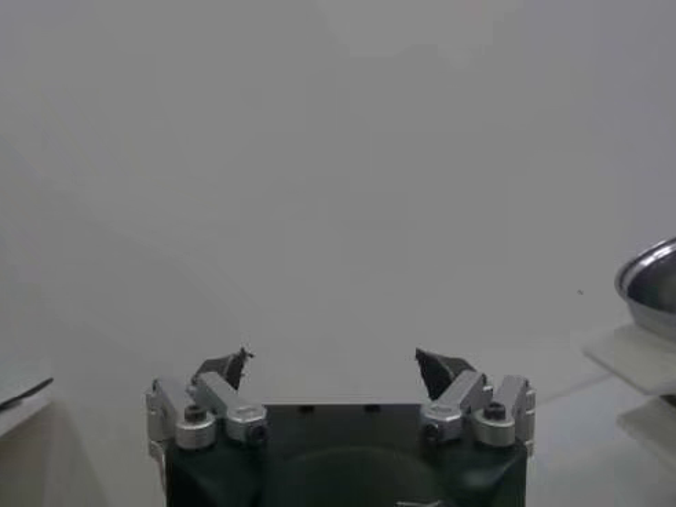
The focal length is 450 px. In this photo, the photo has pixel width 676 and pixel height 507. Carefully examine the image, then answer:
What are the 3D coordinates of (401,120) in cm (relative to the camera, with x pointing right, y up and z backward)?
(8.3, 17.7, -61.1)

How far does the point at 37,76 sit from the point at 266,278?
0.41 m

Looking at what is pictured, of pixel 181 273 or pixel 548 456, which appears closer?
pixel 548 456

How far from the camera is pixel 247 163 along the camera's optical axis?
0.60 metres

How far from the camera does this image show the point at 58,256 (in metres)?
0.60

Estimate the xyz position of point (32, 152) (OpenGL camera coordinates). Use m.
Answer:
(-0.414, 0.137, -0.582)

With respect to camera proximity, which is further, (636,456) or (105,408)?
(105,408)

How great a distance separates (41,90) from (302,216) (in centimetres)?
38.5

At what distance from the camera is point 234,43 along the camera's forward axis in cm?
58.3

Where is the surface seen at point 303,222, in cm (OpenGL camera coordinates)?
(-4.8, 4.2, -61.8)

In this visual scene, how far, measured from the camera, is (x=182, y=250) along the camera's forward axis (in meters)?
0.61

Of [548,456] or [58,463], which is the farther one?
[58,463]

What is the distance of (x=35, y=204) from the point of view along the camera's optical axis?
0.59 meters

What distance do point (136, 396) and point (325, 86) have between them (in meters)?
0.51

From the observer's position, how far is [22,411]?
58.3 centimetres

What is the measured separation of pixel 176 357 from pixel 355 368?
10.06 inches

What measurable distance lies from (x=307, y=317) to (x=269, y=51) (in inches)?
14.16

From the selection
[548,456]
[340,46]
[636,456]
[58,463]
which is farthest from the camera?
[58,463]

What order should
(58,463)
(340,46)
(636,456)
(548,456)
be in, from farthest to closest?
(58,463) > (340,46) > (548,456) > (636,456)

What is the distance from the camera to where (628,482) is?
1.544 feet

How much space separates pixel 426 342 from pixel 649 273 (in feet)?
1.00

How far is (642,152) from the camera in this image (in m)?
0.64

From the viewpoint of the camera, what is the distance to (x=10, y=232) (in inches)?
23.34
